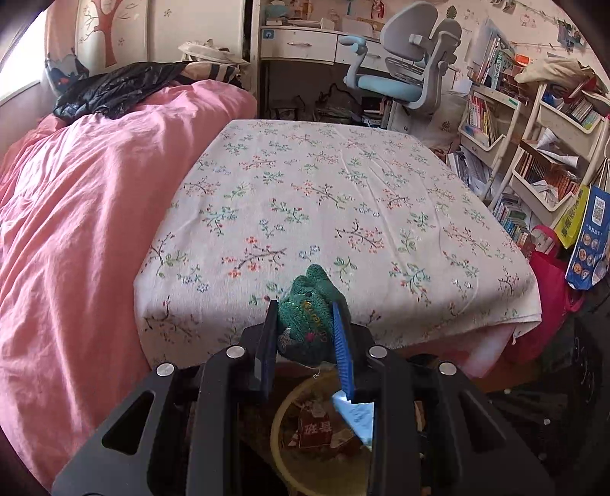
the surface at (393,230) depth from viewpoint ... 26.2 cm
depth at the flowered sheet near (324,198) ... 29.3 cm
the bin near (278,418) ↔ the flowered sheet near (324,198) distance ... 29.7 cm
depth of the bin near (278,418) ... 25.0 cm
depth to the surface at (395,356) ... 7.4 cm
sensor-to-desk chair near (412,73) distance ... 69.0 cm
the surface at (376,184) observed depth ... 33.7 cm
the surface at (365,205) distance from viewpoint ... 29.3 cm
